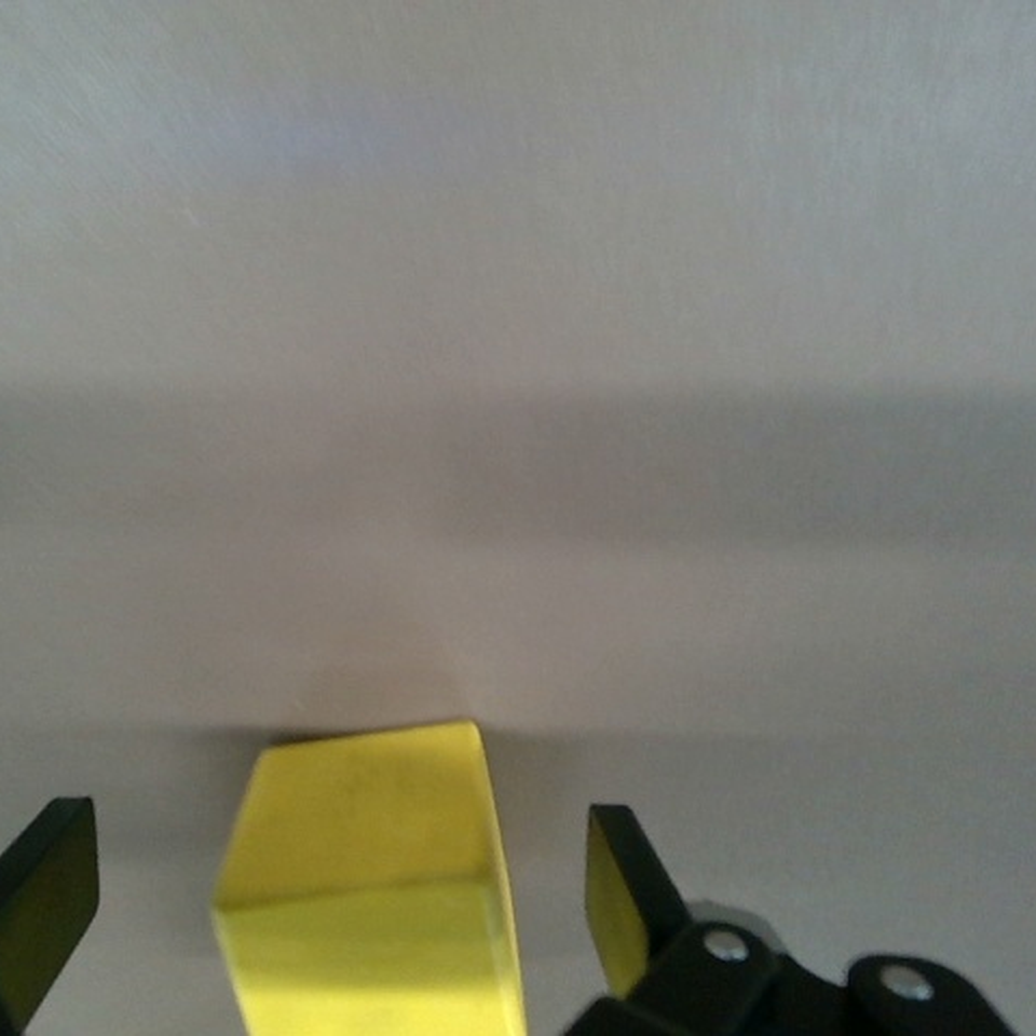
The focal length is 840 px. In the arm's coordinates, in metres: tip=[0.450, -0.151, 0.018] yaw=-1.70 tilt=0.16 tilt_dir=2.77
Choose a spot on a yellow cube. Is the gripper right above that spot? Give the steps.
Yellow cube: at (367, 885)
Where the gripper would land: (349, 825)
Gap right in the image ≈ 0.005 m
Gap up in the image ≈ 0.005 m (measured parallel to the ground, though from here the point appears below the landing spot)
Image right, in the arm's axes = (cos(yaw), sin(yaw)) = (cos(-1.70), sin(-1.70)) = (-0.129, -0.992)
Image up, in the arm's axes = (-sin(yaw), cos(yaw)) = (0.992, -0.129)
Move = gap right × image right + gap up × image up = 0.005 × (-0.129, -0.992) + 0.005 × (0.992, -0.129) = (0.004, -0.006) m
New position = tip + move = (0.450, -0.151) + (0.004, -0.006) = (0.454, -0.157) m
Distance to move = √(0.004² + (-0.006)²) = 0.007 m
Lined up (within 0.02 m)? 0.007 < 0.02, so yes
